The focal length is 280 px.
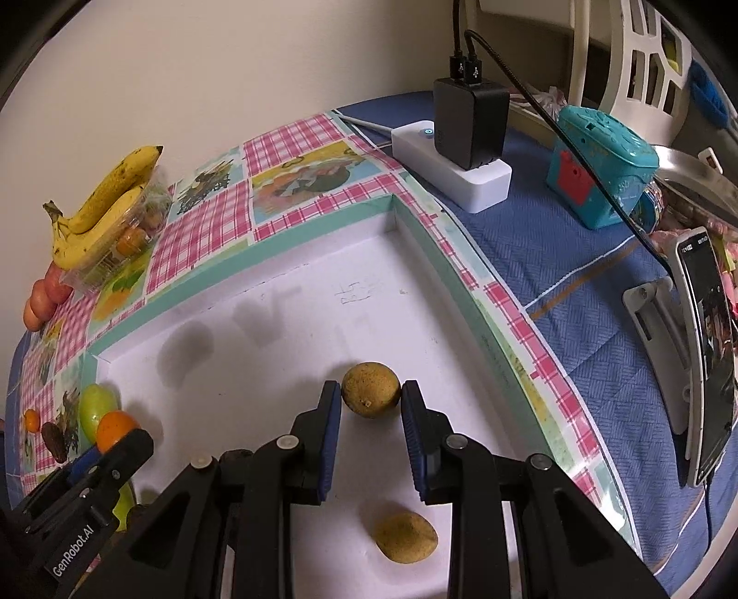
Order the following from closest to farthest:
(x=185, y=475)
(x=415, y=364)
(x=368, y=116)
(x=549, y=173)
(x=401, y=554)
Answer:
(x=185, y=475)
(x=401, y=554)
(x=415, y=364)
(x=549, y=173)
(x=368, y=116)

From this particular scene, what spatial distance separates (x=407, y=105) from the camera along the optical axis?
31.7 cm

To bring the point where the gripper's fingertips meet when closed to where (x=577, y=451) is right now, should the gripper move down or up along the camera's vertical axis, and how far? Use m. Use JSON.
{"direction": "down", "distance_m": 0.033}

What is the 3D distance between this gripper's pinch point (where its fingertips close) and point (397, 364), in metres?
0.022

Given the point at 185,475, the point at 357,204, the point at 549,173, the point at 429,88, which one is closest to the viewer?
the point at 185,475

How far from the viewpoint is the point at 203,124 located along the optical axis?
282mm

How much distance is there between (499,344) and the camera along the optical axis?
0.109 metres

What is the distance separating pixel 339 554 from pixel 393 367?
10.1 cm

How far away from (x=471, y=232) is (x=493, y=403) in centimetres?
11.4

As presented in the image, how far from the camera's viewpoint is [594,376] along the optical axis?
120 mm

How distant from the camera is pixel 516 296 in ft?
0.500

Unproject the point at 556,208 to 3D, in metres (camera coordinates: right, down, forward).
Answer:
(0.153, -0.089, 0.180)

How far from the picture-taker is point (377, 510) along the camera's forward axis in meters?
0.109

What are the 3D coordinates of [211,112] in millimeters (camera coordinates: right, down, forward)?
(-220, -288, 273)

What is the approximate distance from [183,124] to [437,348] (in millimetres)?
433

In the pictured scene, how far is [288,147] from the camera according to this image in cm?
29.0

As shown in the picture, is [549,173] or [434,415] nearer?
[434,415]

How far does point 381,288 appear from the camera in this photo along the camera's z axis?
0.164 metres

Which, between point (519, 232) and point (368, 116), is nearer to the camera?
point (519, 232)

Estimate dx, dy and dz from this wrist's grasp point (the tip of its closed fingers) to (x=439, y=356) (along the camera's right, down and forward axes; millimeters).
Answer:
(35, -16, 10)

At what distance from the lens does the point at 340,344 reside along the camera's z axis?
15.1 cm

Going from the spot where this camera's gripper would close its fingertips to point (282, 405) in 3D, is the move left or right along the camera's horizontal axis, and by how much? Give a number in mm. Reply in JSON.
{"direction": "left", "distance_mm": 46}

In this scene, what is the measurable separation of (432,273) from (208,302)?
0.151 m

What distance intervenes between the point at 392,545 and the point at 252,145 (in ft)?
1.414

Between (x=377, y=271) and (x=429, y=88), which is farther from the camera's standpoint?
(x=429, y=88)

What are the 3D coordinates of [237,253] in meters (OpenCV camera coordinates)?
(-0.082, -0.040, 0.161)

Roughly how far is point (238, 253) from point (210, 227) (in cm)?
9.9
